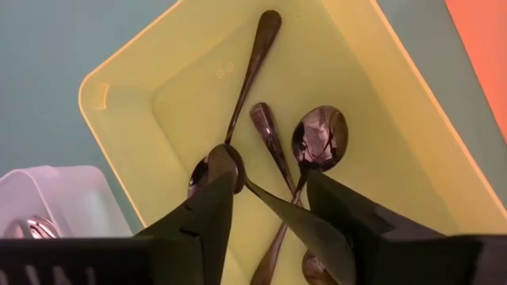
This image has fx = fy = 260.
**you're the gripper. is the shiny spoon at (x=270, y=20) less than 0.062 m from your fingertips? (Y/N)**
N.

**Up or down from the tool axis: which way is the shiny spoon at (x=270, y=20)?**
Up.

